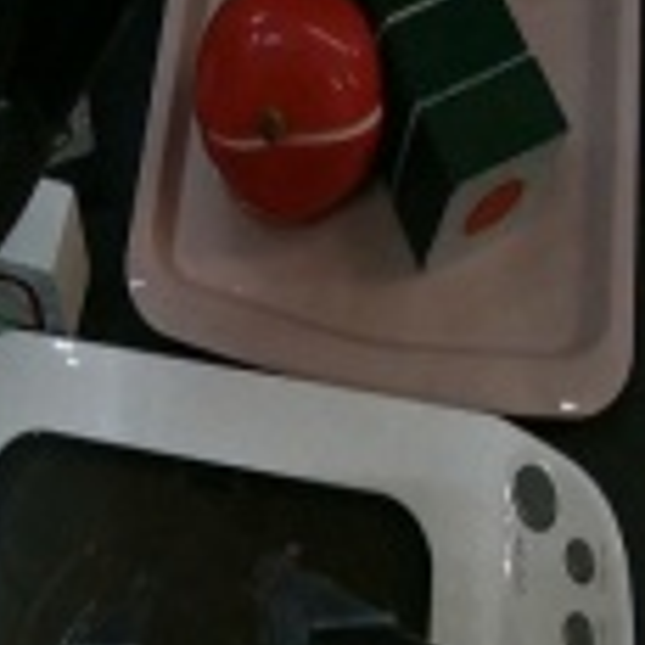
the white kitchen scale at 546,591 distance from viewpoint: 0.223 m
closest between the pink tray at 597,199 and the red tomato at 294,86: the red tomato
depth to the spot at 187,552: 0.213 m
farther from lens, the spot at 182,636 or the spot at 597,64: the spot at 597,64
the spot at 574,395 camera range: 0.262 m
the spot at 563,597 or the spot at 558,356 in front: the spot at 563,597
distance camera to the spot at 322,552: 0.217 m
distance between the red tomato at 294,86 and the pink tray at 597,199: 0.103 m
